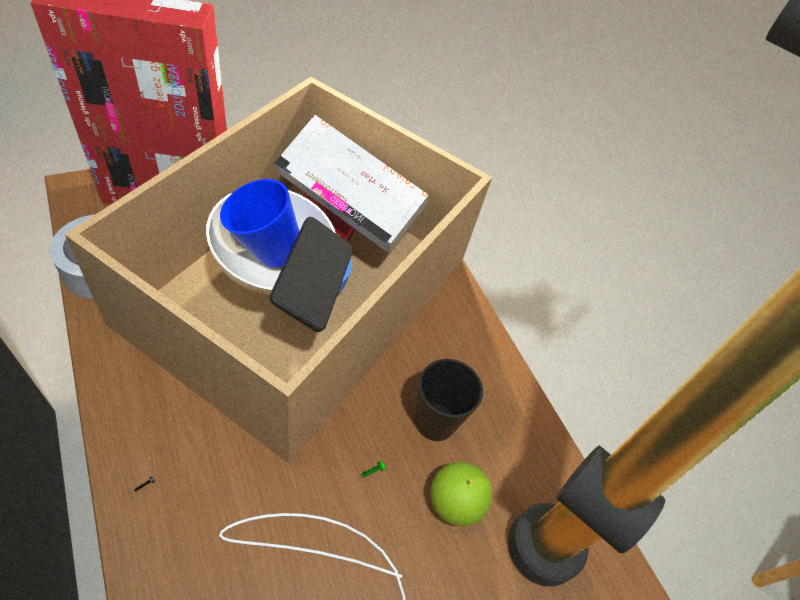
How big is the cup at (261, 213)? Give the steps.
Physical size ~ 9.6 cm
Edges: (237, 189), (292, 243)
Apparent size = sqrt((292 - 237)**2 + (243 - 189)**2) = 77 px
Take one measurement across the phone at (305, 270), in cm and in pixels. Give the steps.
Physical size ~ 7.0 cm
Edges: (286, 261), (339, 286)
Apparent size = sqrt((339 - 286)**2 + (286 - 261)**2) = 59 px
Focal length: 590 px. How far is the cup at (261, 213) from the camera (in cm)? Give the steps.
Distance from the camera = focal length * physical size / apparent size = 590 * 9.6 / 77 = 73.6 cm
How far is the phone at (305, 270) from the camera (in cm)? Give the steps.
Distance from the camera = focal length * physical size / apparent size = 590 * 7.0 / 59 = 70.0 cm
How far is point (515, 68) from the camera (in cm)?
253.3
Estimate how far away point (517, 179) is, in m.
2.104
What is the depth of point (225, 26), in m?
2.402
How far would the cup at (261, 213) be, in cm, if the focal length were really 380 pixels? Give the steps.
Distance from the camera = focal length * physical size / apparent size = 380 * 9.6 / 77 = 47.4 cm
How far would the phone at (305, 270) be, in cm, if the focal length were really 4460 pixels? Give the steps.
Distance from the camera = focal length * physical size / apparent size = 4460 * 7.0 / 59 = 529.2 cm
